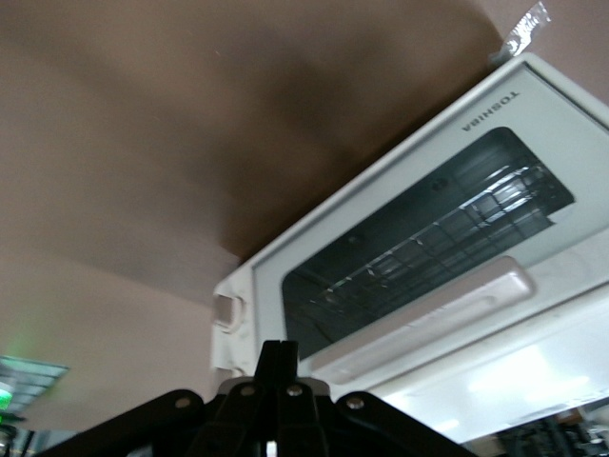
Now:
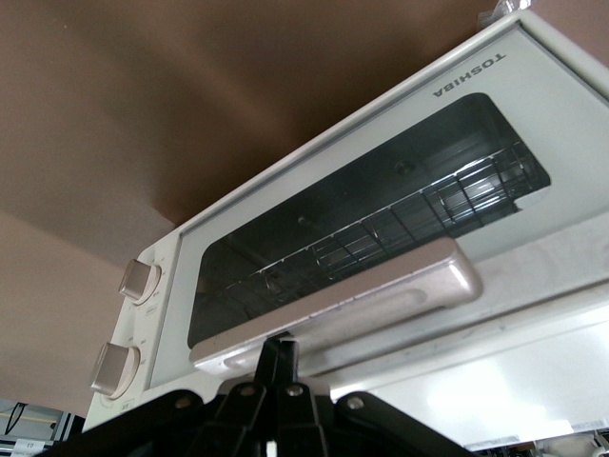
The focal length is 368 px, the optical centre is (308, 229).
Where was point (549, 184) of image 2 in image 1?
[573, 201]
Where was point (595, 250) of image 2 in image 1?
out of view
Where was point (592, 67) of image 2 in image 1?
[592, 103]
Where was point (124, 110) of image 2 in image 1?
[200, 173]
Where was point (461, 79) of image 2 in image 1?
[485, 115]
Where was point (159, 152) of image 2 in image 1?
[228, 201]
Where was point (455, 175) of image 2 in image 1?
[494, 197]
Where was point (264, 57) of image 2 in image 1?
[314, 115]
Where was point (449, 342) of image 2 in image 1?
[517, 330]
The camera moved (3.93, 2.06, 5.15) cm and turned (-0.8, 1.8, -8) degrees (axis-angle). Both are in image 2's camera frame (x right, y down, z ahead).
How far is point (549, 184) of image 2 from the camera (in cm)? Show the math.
In image 1: (573, 201)
Lens distortion: small
With the camera's turn undone = (573, 201) rotated by (0.8, -1.8, 8) degrees = (558, 232)
Shift in y = 232 - 184 = 48 px
Pixels from centre = 232 - 229 = 3 px
Depth = (focal length * move down - pixels from centre * move ahead) / shift = (368 * 2.06 - 3 * 5.15) / 48 = (758.08 - 15.45) / 48 = 742.63 / 48 = 15.5 cm
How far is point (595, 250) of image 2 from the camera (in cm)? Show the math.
In image 1: out of view, so can't triangulate
Depth ≈ 12.5 cm
